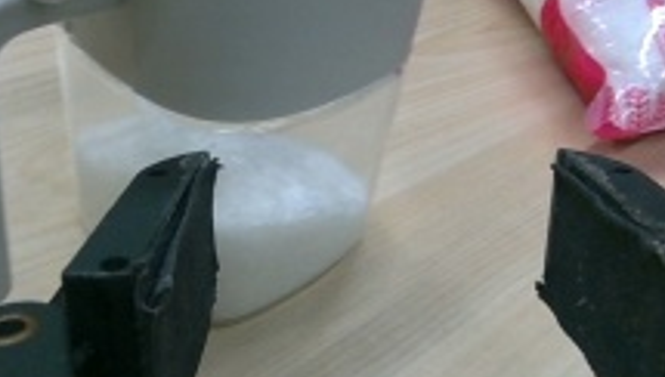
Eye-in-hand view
The distance from the camera to the surface at [248, 307] is 176 millimeters.
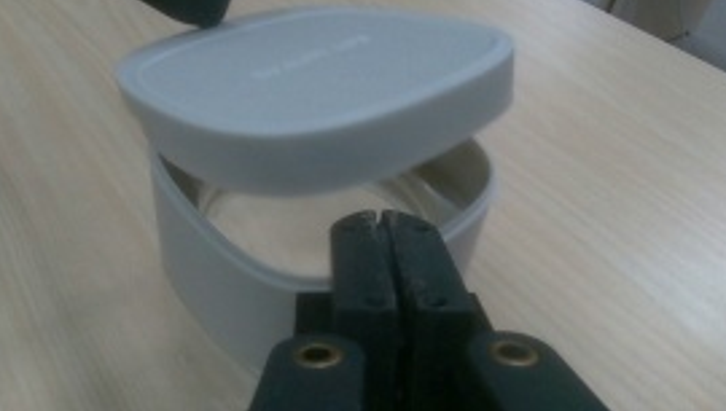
The distance from the camera to the surface at [44, 114] is 298 millimeters.
